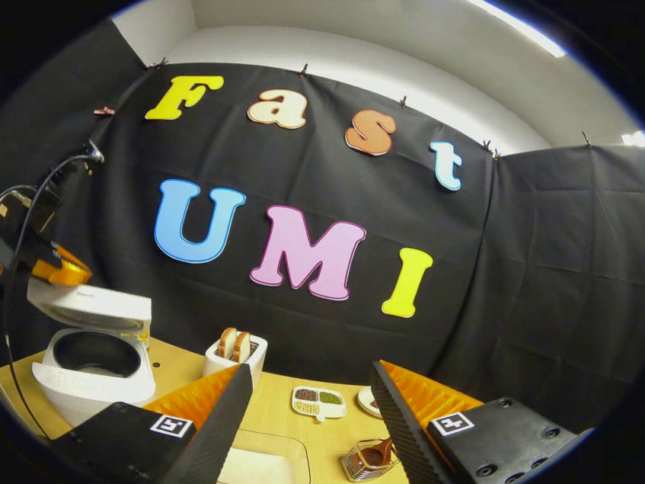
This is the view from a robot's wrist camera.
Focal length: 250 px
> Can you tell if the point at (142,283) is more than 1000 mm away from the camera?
No.
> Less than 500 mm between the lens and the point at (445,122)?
No.
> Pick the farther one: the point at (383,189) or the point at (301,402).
The point at (383,189) is farther.
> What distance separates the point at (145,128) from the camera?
It's about 652 mm away.
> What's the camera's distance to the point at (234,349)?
Estimated at 506 mm.
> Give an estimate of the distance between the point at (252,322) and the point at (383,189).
Straight line: 746 mm.
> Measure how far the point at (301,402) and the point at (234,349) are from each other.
My estimate is 264 mm.
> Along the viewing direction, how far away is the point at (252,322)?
Close to 797 mm.
